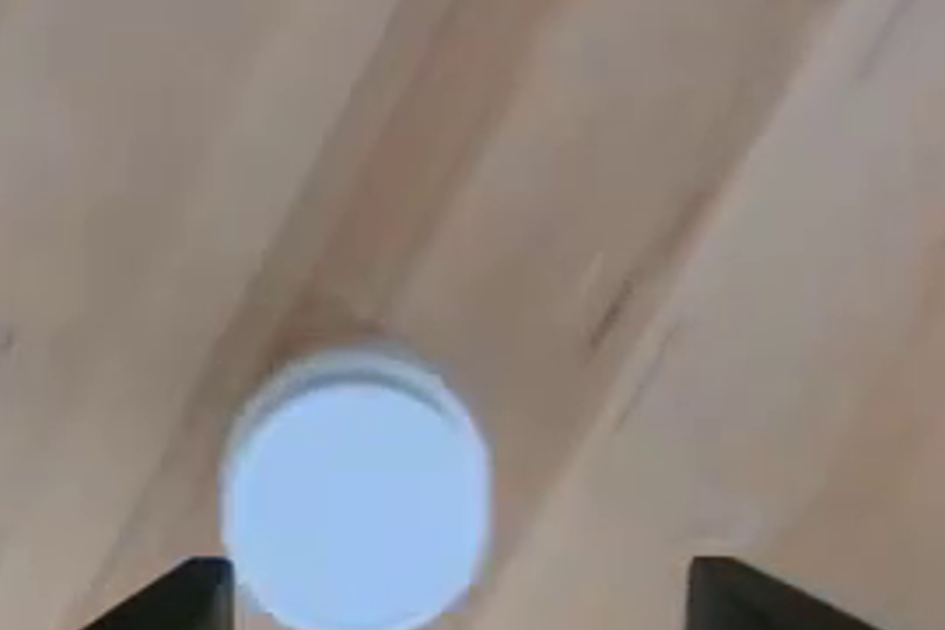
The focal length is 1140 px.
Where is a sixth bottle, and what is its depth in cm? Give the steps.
Position in the image: (358, 502)
Edge pixels: (222, 493), (491, 493)
Apparent size = 491 - 222 = 269 px
Real size ≈ 3.5 cm
Depth = focal length · real size / apparent size = 1140 · 3.5 / 269 = 14.8 cm
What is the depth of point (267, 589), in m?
0.150
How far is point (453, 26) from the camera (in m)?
0.209
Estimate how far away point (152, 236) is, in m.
0.213
